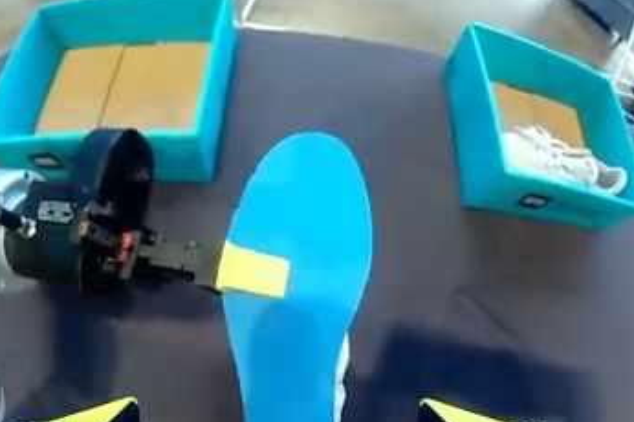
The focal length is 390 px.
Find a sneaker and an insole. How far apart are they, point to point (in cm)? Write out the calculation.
Sneaker: at (534, 149), depth: about 52.9 cm
Insole: at (305, 213), depth: about 23.4 cm
Gap in the image plane: about 44.4 cm
Depth gap = 52.9 - 23.4 = 29.5 cm
Distance = sqrt(gap in the image plane^2 + depth gap^2) = sqrt(44.4^2 + 29.5^2) = 53.3 cm
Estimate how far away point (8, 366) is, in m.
0.51
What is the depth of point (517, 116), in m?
0.63
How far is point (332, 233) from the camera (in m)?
0.23
